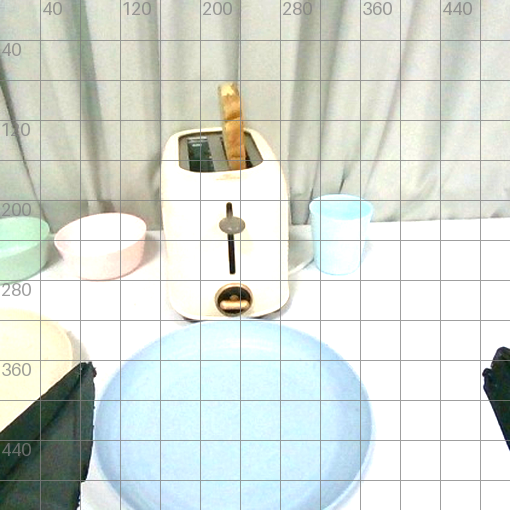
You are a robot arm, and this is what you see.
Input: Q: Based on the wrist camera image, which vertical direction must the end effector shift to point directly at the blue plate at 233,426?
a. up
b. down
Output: b. down
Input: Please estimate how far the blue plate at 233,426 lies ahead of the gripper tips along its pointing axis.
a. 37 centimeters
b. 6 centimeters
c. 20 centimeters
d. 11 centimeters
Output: c. 20 centimeters
